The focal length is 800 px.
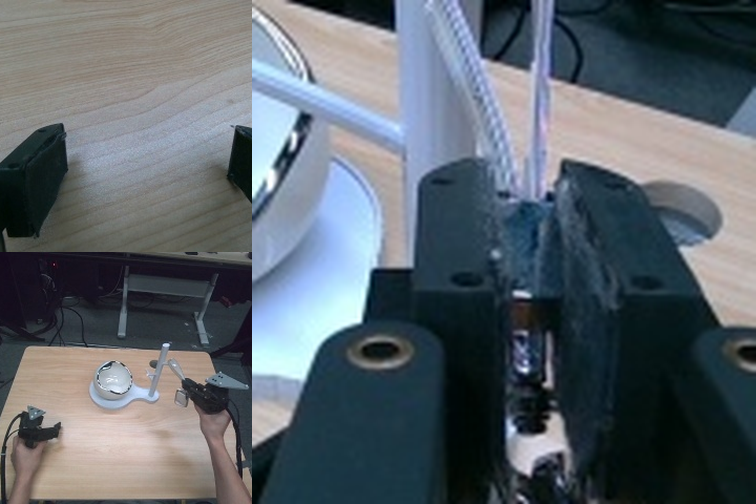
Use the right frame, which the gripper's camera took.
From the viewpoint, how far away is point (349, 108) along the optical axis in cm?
19.7

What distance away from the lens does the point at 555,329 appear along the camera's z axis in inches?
3.80

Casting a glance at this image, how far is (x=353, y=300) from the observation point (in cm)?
33.4

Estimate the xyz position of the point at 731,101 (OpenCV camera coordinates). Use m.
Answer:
(0.464, -0.311, 1.652)

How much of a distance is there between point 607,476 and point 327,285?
27.1 cm

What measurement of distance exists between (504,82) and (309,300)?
0.21 metres

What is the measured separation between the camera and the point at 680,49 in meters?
1.81

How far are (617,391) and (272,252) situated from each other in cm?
25.0

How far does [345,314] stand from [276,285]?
3.6cm

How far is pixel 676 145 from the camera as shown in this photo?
0.45 m

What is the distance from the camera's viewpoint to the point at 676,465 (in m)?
0.08

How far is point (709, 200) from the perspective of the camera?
41.3cm

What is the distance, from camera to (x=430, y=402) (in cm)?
6.7

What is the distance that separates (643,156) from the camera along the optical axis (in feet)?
1.43

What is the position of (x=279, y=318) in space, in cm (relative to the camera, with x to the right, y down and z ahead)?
(-9.2, 2.7, 32.5)

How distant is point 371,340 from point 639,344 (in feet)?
0.09

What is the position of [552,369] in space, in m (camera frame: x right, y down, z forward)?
(0.006, 0.014, 0.098)
